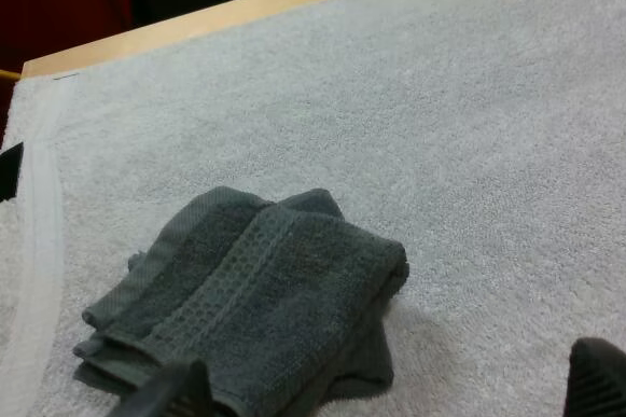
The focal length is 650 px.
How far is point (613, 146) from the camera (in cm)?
44.2
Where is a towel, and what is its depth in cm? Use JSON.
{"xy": [272, 291], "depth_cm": 36.4}
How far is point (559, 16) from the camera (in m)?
0.553
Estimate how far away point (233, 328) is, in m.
0.353
